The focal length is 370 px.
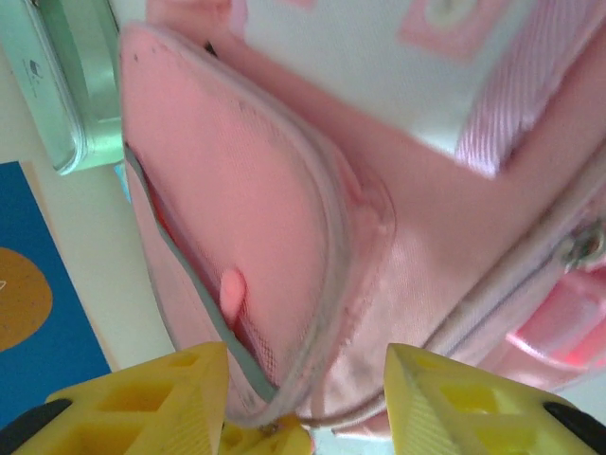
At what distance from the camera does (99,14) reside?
438mm

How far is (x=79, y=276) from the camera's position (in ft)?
2.042

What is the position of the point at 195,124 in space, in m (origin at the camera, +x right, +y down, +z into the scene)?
(-0.050, -0.049, 0.177)

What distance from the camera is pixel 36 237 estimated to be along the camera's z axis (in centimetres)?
59.0

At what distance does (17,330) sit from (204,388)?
26.00 inches

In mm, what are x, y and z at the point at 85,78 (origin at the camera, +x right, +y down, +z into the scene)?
(-250, -173, 428)

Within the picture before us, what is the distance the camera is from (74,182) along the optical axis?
62.3cm

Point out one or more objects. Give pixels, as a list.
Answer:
- bag pocket (284, 246)

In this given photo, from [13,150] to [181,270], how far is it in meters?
0.552

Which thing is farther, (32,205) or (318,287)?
(32,205)

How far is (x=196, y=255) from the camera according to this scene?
0.648 ft

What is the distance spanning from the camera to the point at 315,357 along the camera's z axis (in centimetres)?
14.3

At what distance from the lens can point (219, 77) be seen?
6.11 inches

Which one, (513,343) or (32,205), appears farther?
(32,205)

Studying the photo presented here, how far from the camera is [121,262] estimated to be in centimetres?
66.2

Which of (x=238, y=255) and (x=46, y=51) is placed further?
(x=46, y=51)

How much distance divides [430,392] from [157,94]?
0.644 ft
